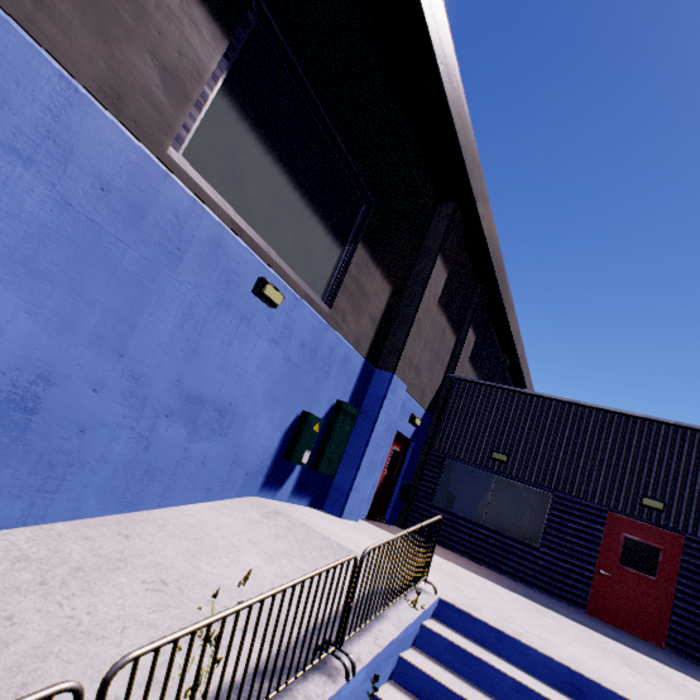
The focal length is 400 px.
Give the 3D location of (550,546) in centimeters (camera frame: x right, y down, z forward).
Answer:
(513, 508, 1038)

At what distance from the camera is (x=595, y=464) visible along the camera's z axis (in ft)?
35.2

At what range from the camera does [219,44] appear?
519 centimetres

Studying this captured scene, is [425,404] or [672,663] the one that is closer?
[672,663]

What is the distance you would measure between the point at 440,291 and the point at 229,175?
6867 millimetres

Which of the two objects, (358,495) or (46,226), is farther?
(358,495)

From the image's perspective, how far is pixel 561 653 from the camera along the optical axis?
4.75m

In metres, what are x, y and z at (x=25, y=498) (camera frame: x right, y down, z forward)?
(-3.45, 1.59, 4.10)

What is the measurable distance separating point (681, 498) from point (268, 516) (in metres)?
9.78

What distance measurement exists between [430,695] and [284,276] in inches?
229

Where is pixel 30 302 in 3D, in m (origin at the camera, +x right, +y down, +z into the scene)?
(-3.17, -0.46, 3.91)

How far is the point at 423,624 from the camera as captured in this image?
4.64 m

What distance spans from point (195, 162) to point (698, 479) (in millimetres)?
12423

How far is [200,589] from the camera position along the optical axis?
153 inches

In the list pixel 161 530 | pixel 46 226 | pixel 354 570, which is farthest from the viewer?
pixel 161 530

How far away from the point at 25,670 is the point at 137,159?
4729mm

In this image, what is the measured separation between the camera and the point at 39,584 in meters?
3.33

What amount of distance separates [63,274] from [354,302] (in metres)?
5.50

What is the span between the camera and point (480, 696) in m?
3.98

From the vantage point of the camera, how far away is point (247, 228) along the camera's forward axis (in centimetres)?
599

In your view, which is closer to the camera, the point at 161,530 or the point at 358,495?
the point at 161,530

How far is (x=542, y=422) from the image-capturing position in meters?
11.7

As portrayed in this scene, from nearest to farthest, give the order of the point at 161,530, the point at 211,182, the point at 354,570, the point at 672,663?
the point at 354,570 → the point at 161,530 → the point at 211,182 → the point at 672,663
